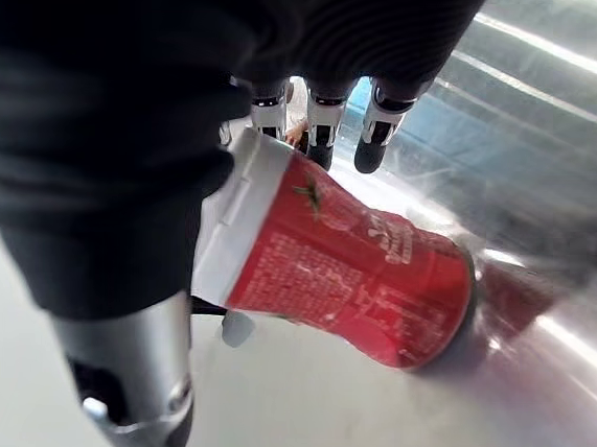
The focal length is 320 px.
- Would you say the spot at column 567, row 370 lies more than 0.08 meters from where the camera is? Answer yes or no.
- Yes
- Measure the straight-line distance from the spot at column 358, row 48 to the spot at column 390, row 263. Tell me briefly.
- Close to 0.079 meters.
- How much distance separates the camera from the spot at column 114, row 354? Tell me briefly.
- Somewhere near 0.063 meters.
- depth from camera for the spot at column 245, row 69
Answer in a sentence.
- The spot at column 245, row 69 sits about 0.085 meters away.
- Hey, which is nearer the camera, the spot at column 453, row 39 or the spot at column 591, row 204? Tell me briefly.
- Closer: the spot at column 453, row 39
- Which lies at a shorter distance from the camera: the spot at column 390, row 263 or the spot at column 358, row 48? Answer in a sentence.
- The spot at column 358, row 48 is the nearer one.
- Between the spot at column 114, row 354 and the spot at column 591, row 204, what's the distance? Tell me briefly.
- Approximately 0.254 meters.
